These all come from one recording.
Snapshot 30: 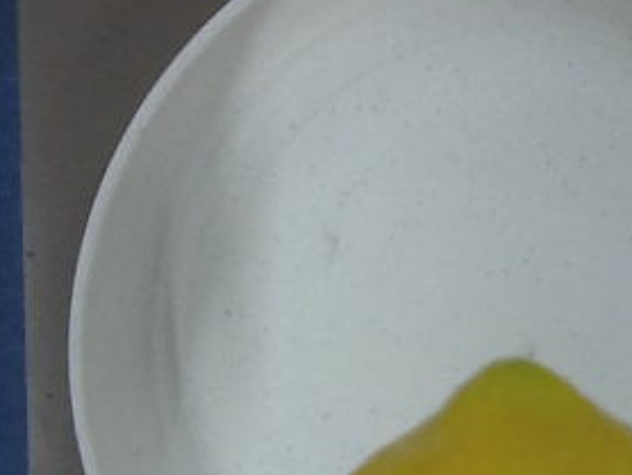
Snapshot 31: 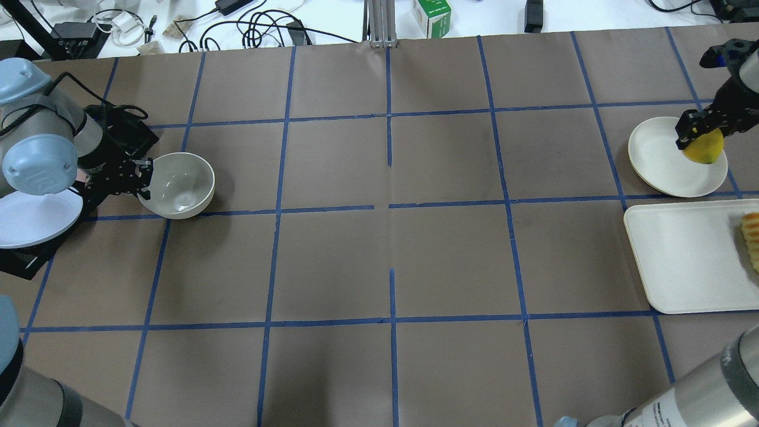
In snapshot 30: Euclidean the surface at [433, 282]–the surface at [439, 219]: 15mm
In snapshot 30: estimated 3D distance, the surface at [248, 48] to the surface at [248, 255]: 48mm
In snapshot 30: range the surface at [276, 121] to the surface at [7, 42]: 63mm
